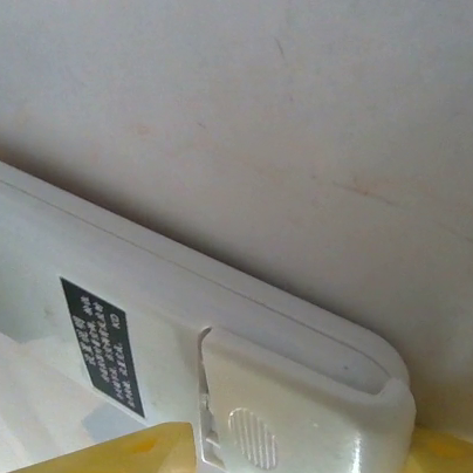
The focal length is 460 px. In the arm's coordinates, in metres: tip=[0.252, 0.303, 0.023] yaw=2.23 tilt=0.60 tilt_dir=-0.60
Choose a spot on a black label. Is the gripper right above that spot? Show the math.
Black label: at (100, 345)
Going straight down, the gripper lands at: (291, 445)
Offset right in the image ≈ -0.043 m
Offset up in the image ≈ 0.013 m
Image right, in the arm's axes = (cos(yaw), sin(yaw)) = (cos(2.23), sin(2.23)) = (-0.612, 0.790)
Image up, in the arm's axes = (-sin(yaw), cos(yaw)) = (-0.790, -0.612)
Move = offset right · image right + offset up · image up = -0.043 · (-0.612, 0.790) + 0.013 · (-0.790, -0.612) = (0.016, -0.042) m
Target = tip + move = (0.252, 0.303) + (0.016, -0.042) = (0.268, 0.261) m
Distance to move = √(0.016² + (-0.042)²) = 0.045 m
Lined up (within 0.02 m)? 0.045 ≥ 0.02, so no
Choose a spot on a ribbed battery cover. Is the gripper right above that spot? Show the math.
Ribbed battery cover: at (299, 433)
Going straight down, the gripper lands at: (291, 445)
Offset right in the image ≈ 0.006 m
Offset up in the image ≈ 0.017 m
Image right, in the arm's axes = (cos(yaw), sin(yaw)) = (cos(2.23), sin(2.23)) = (-0.612, 0.790)
Image up, in the arm's axes = (-sin(yaw), cos(yaw)) = (-0.790, -0.612)
Move = offset right · image right + offset up · image up = 0.006 · (-0.612, 0.790) + 0.017 · (-0.790, -0.612) = (-0.017, -0.006) m
Target = tip + move = (0.252, 0.303) + (-0.017, -0.006) = (0.235, 0.297) m
Distance to move = √((-0.017)² + (-0.006)²) = 0.018 m
Lined up (within 0.02 m)? 0.018 < 0.02, so yes
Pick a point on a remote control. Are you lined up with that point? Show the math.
Remote control: at (148, 293)
Going straight down, the gripper lands at: (291, 445)
Offset right in the image ≈ -0.026 m
Offset up in the image ≈ 0.034 m
Image right, in the arm's axes = (cos(yaw), sin(yaw)) = (cos(2.23), sin(2.23)) = (-0.612, 0.790)
Image up, in the arm's axes = (-sin(yaw), cos(yaw)) = (-0.790, -0.612)
Move = offset right · image right + offset up · image up = -0.026 · (-0.612, 0.790) + 0.034 · (-0.790, -0.612) = (-0.011, -0.041) m
Target = tip + move = (0.252, 0.303) + (-0.011, -0.041) = (0.241, 0.262) m
Distance to move = √((-0.011)² + (-0.041)²) = 0.042 m
Lined up (within 0.02 m)? 0.042 ≥ 0.02, so no
